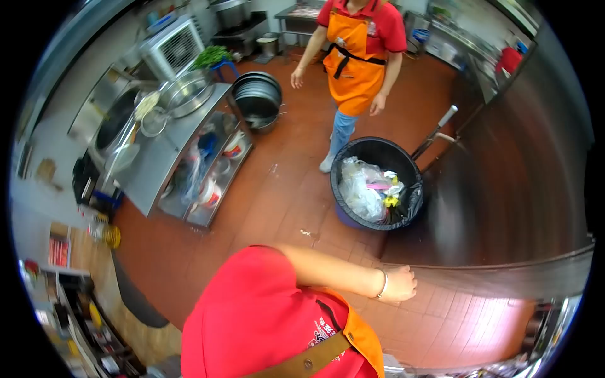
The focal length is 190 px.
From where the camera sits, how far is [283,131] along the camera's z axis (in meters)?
1.718

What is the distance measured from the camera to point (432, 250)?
942 millimetres

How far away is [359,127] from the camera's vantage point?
1.548 m

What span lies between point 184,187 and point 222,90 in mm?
700

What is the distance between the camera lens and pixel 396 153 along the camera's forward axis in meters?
1.030

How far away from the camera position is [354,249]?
1363mm

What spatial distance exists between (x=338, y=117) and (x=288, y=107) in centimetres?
81.9

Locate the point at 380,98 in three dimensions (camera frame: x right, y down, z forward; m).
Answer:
(0.387, -0.476, 0.857)

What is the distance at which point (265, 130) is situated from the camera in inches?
66.24

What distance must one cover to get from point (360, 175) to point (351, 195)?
4.90 inches

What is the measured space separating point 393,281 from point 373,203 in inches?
29.37

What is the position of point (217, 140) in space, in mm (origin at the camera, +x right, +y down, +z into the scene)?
(-652, -379, 1311)

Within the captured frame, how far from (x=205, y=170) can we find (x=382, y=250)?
1.391 metres

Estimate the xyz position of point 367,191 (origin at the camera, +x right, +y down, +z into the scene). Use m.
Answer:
(0.365, 0.003, 1.077)

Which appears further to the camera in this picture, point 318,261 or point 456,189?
point 456,189

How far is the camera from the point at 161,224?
144.6 cm

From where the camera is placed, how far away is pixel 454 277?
0.896 meters

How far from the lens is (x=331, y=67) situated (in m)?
0.903

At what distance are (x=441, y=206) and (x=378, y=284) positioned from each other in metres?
0.859
